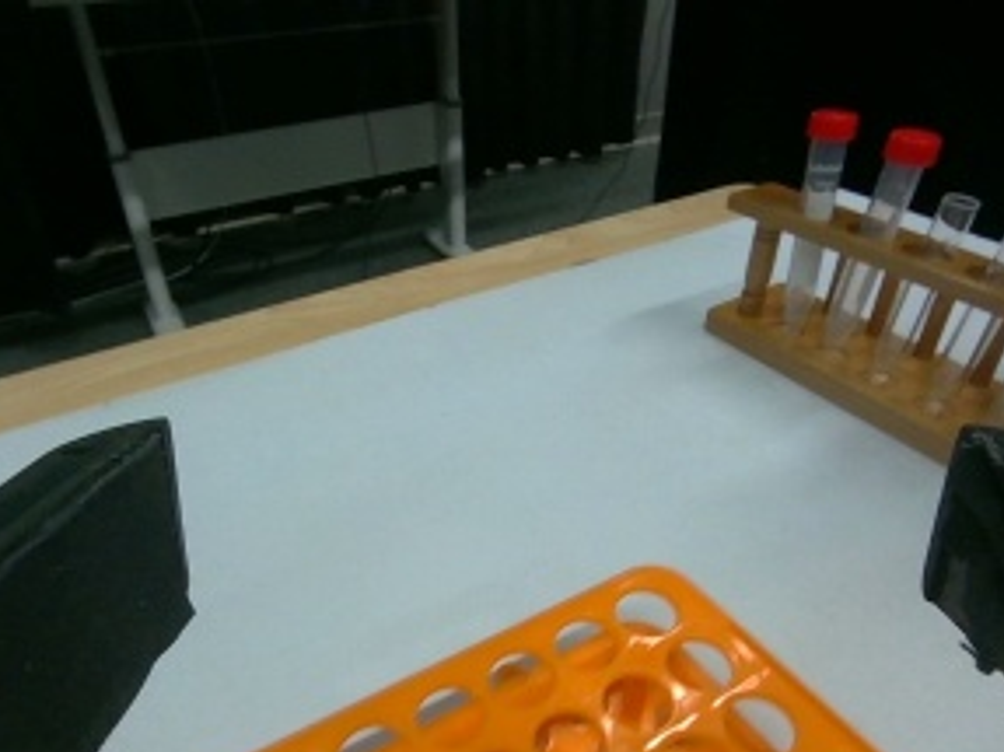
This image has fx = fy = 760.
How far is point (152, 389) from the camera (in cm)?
41.9
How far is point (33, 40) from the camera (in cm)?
167.4
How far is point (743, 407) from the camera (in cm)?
39.9
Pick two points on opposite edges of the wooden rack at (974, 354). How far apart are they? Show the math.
Actual span ≈ 8.4 cm
Edges: (938, 459), (998, 287)
Span in pixels = sqrt((998 - 938)^2 + (459 - 287)^2) = 182 px
